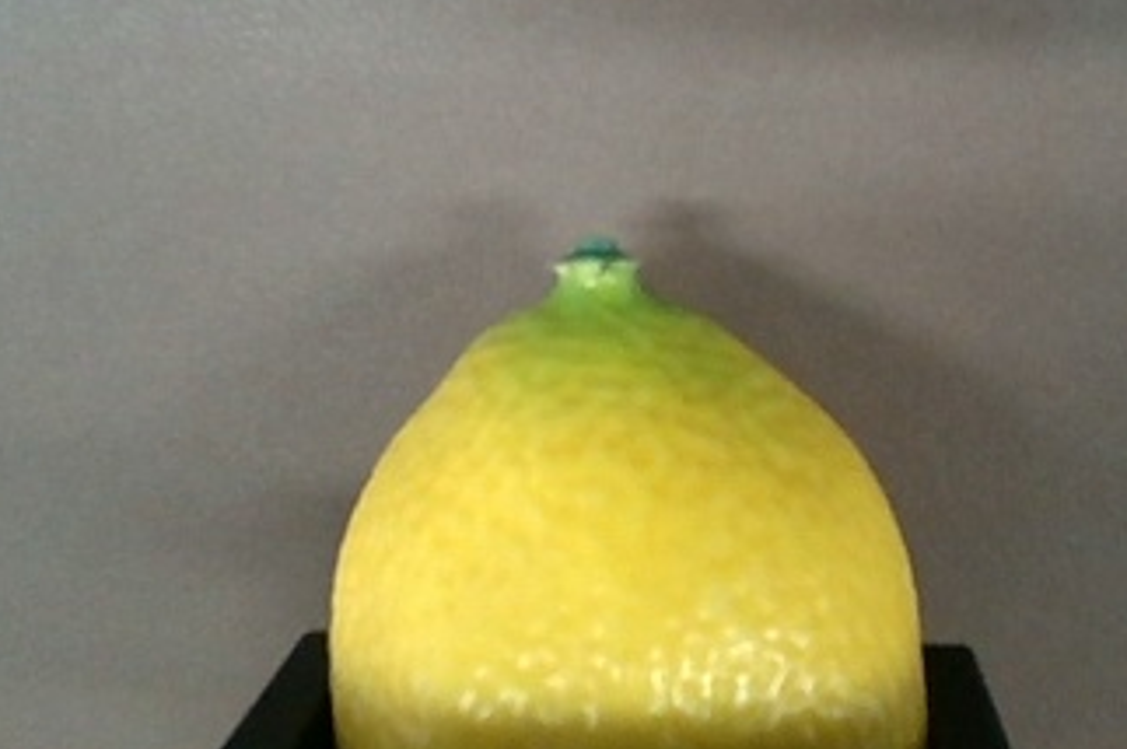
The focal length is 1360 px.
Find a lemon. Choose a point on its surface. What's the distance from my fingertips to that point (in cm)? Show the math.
Where the fingertips would meet: pixel (636, 741), depth ≈ 16.4 cm
Lemon: pixel (628, 614), depth ≈ 12.0 cm
Ahead = object depth − fingertip depth = 12.0 − 16.4 = -4.4 cm
Right of the fingertips ≈ 0.2 cm
Down from the fingertips ≈ -2.8 cm
Straight-line distance = √(ahead² + right² + down²) = √((-4.4)² + 0.2² + (-2.8)²) = 5.2 cm
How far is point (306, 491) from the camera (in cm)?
17.6
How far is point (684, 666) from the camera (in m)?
0.120
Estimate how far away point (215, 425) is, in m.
0.173
